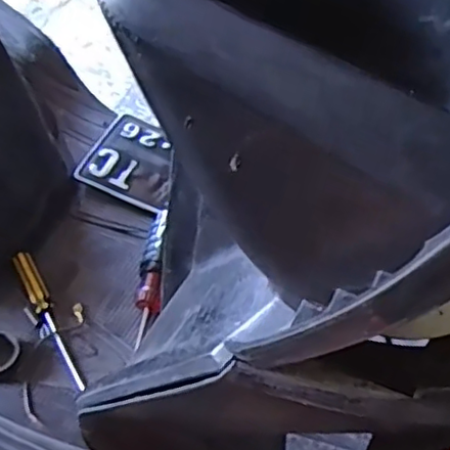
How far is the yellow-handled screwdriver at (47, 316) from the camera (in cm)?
57.3
